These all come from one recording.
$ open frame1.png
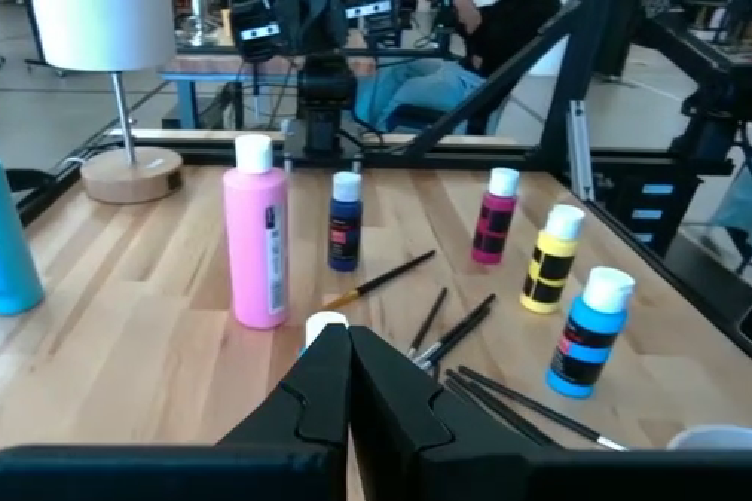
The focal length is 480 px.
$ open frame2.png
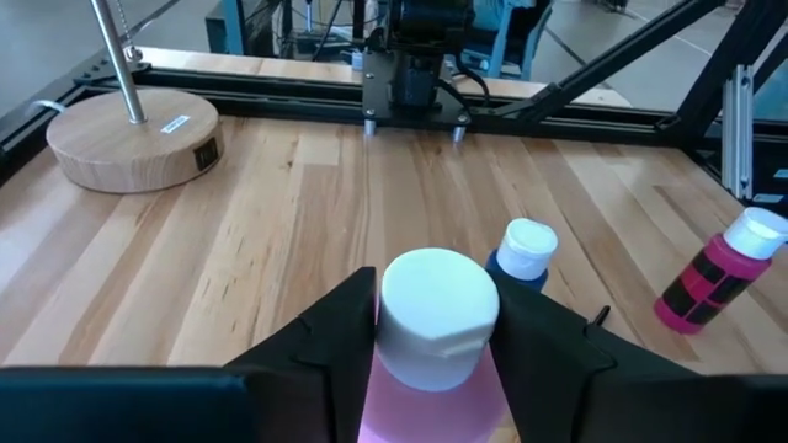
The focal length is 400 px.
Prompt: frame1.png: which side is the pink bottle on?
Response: left

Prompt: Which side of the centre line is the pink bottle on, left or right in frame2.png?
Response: right

